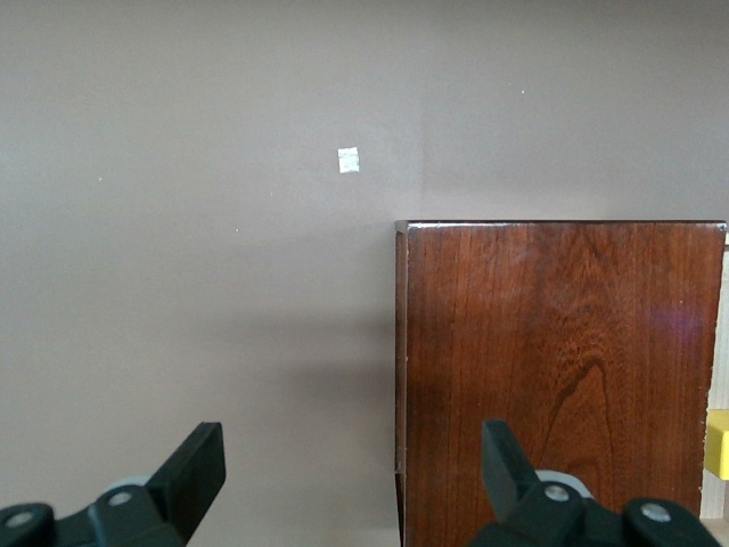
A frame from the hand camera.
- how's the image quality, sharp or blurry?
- Fairly sharp, slightly grainy
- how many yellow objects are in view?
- There is one, partly cut off at the right edge.
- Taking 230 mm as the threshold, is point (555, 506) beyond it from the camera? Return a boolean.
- false
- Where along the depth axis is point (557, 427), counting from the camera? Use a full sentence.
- The distance between the camera and point (557, 427) comes out to 371 mm.
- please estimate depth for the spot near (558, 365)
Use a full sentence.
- The spot near (558, 365) has a depth from the camera of 364 mm.
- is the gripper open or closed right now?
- The gripper is open, with its two fingers well apart.
